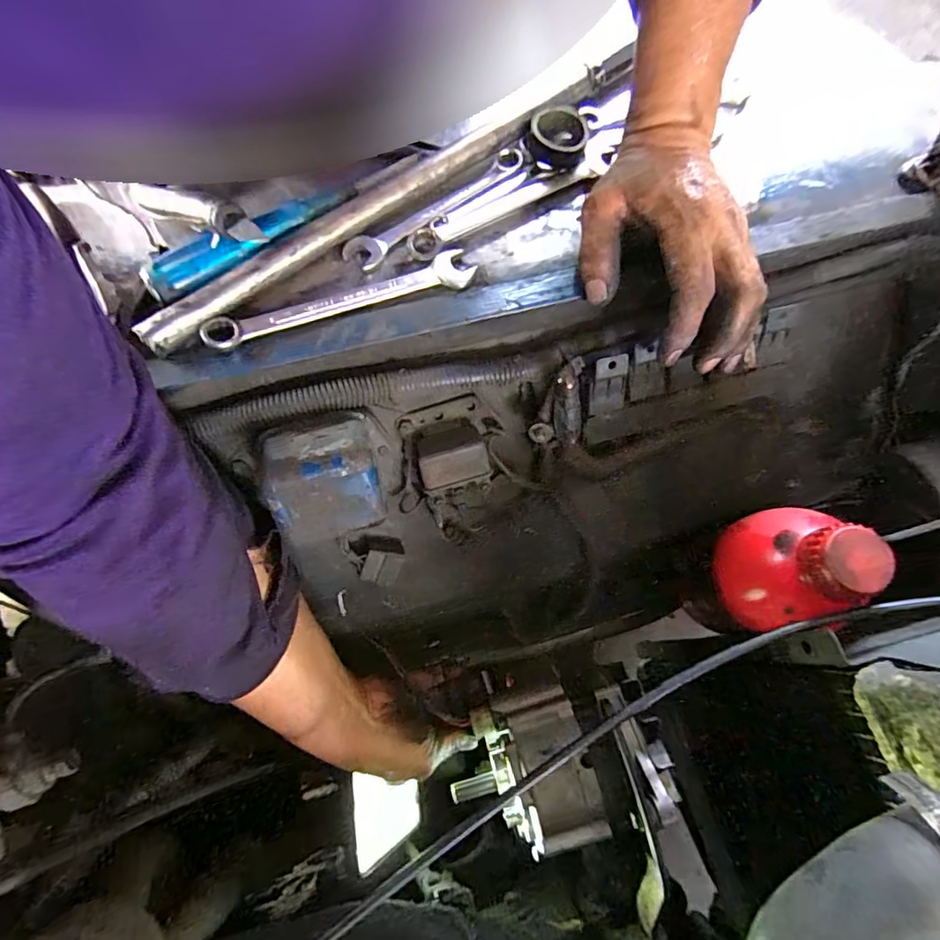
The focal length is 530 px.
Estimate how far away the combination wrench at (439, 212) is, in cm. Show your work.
Edge pixels: (343, 261), (524, 152)
Real size parallel to the image plane ≈ 14.4 cm
Apparent size = √((524 − 343)² + (261 − 152)²) = 211 px
Distance from the camera = focal length × real size / apparent size = 530 × 14.4 / 211 = 36.2 cm
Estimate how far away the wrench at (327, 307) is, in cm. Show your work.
Edge pixels: (200, 339), (477, 266)
Real size parallel to the image plane ≈ 17.8 cm
Apparent size = √((477 − 200)² + (339 − 266)²) = 286 px
Distance from the camera = focal length × real size / apparent size = 530 × 17.8 / 286 = 33.0 cm
